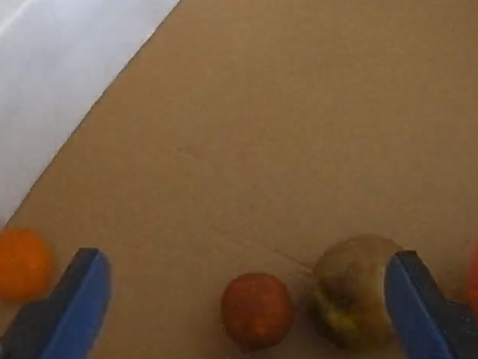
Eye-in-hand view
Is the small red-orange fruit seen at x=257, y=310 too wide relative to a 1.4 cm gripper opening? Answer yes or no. yes
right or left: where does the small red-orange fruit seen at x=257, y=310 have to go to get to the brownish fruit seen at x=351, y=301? right
